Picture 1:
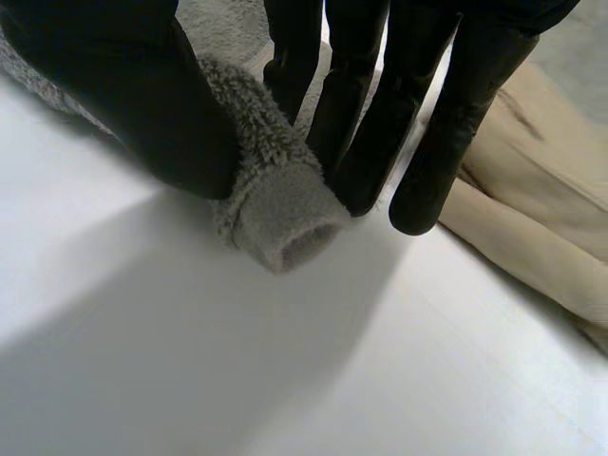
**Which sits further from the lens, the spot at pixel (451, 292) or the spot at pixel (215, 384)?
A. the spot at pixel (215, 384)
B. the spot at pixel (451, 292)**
B

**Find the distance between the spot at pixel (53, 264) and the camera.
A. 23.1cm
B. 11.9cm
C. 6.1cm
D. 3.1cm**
B

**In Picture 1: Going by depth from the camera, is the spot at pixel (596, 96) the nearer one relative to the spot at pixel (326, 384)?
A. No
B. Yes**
A

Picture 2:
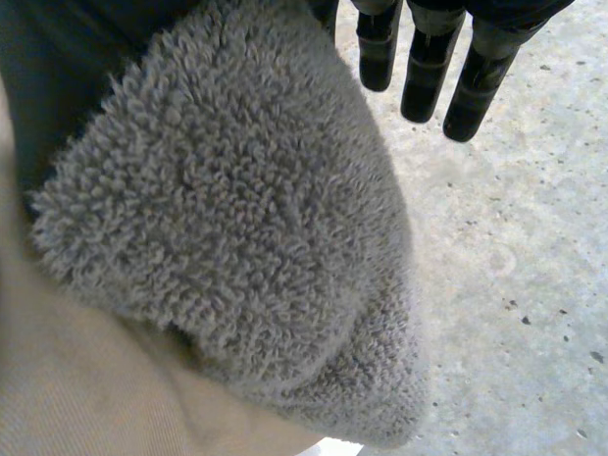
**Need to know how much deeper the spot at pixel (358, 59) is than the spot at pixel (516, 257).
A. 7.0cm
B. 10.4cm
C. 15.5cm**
C

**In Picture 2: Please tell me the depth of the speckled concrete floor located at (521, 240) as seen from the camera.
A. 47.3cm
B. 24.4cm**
A

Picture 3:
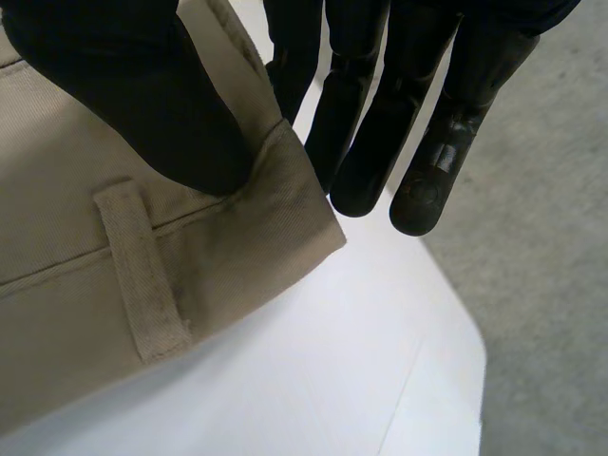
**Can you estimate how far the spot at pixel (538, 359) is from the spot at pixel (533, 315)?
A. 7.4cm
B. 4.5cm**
A

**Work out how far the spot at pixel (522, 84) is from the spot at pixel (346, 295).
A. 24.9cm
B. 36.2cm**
B

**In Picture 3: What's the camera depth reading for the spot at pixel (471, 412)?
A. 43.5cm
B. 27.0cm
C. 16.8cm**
A

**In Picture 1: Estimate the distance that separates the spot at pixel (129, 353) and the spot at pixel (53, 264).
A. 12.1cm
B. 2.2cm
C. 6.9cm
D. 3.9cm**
D

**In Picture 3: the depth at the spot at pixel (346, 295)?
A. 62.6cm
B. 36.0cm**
B

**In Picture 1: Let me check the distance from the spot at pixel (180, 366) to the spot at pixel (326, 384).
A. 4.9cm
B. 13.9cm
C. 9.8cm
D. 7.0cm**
A

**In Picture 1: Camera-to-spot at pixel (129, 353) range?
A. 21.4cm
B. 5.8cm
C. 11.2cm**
C

